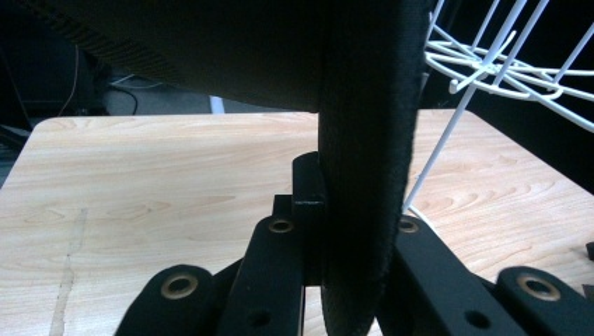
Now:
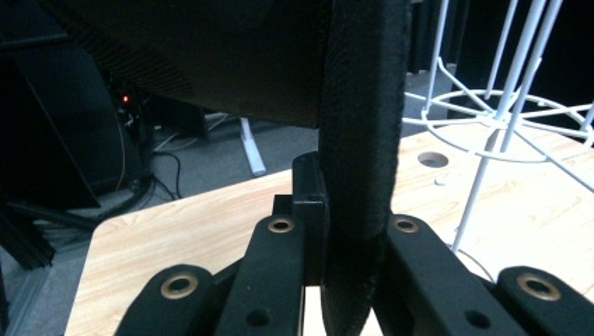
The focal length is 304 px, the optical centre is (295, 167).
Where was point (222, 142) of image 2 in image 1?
[187, 92]
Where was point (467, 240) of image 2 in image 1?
[417, 202]
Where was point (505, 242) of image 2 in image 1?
[449, 210]
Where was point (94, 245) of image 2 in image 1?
[34, 139]
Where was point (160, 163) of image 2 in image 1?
[115, 98]
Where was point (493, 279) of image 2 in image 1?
hidden
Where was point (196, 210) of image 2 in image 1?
[158, 129]
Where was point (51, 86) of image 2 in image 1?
out of view
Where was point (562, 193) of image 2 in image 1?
[502, 183]
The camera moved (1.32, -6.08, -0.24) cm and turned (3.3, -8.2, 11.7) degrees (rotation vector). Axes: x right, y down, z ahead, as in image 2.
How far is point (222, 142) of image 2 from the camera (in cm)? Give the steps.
Same point in image 1: (187, 92)
Lens distortion: small
With the camera's turn undone = (187, 92) rotated by (-3.3, 8.2, -11.7) degrees = (224, 131)
Parallax in y = 131 - 142 = -11 px
Pixels from centre = 131 - 167 = -36 px
Depth = (focal length * move down - pixels from centre * move ahead) / parallax = (304 * (-6.08) - (-36) * (-0.24)) / (-11) = (-1848.32 - 8.64) / (-11) = -1856.96 / (-11) = 168.8 cm
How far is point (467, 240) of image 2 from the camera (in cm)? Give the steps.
Same point in image 1: (417, 202)
Lens distortion: small
With the camera's turn undone = (417, 202) rotated by (-3.3, 8.2, -11.7) degrees = (479, 191)
Parallax in y = 191 - 240 = -49 px
Pixels from centre = 191 - 167 = 24 px
Depth = (focal length * move down - pixels from centre * move ahead) / parallax = (304 * (-6.08) - 24 * (-0.24)) / (-49) = (-1848.32 - (-5.76)) / (-49) = -1842.56 / (-49) = 37.6 cm
